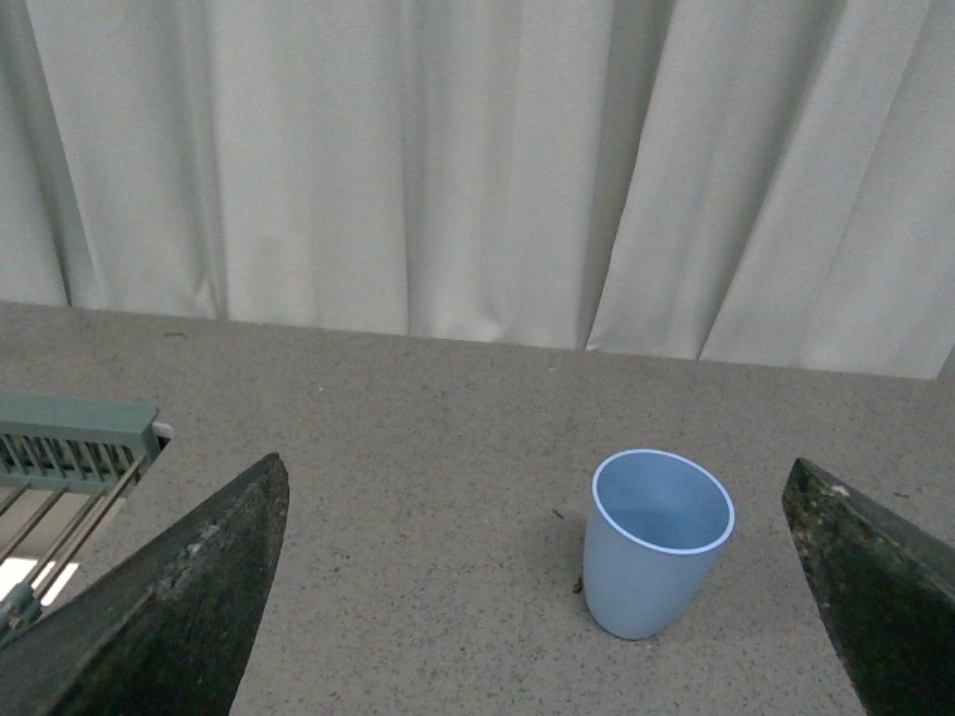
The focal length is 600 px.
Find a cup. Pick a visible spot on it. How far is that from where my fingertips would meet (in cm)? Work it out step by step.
Where the fingertips would meet: pixel (528, 492), depth ≈ 10.2 cm
Cup: pixel (661, 521), depth ≈ 38.8 cm
Forward = object depth − fingertip depth = 38.8 − 10.2 = 28.6 cm
Right of the fingertips ≈ 11.2 cm
Down from the fingertips ≈ 8.0 cm
Distance = √(forward² + right² + down²) = √(28.6² + 11.2² + 8.0²) = 31.7 cm
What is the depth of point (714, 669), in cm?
36.3
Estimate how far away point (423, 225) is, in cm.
61.1
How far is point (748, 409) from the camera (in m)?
0.59
